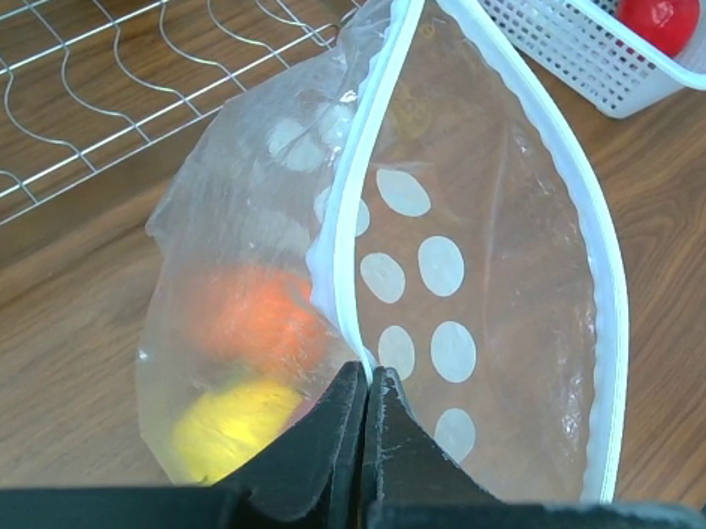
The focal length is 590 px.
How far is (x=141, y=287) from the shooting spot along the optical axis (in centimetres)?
40.2

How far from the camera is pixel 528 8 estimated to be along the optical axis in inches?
19.35

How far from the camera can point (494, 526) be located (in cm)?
3.3

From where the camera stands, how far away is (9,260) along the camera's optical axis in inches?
15.49

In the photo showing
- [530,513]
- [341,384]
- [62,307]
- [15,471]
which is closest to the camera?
[530,513]

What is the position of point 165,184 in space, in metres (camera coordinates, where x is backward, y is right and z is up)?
(-0.434, -0.134, 0.057)

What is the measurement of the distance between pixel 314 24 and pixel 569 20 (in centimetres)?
21.6

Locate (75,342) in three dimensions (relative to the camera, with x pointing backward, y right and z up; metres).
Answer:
(-0.381, -0.175, -0.050)

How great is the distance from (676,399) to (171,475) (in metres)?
0.38

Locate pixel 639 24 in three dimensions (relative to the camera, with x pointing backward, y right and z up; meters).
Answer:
(-0.523, 0.266, 0.223)

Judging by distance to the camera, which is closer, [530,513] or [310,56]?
[530,513]

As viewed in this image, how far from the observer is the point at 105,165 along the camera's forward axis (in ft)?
1.41

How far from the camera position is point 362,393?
12.7 cm

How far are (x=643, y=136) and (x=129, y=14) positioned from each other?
1.527 ft

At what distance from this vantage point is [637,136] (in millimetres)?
538

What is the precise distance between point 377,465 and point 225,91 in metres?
0.43

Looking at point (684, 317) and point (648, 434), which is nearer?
point (648, 434)

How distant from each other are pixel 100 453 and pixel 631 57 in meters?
0.48

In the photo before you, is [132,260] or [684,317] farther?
[684,317]

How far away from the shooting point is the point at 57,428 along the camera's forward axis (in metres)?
0.36

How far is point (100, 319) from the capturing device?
389 millimetres

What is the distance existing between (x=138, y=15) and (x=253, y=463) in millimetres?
484

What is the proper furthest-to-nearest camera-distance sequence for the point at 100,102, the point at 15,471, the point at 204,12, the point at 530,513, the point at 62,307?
the point at 204,12, the point at 100,102, the point at 62,307, the point at 15,471, the point at 530,513
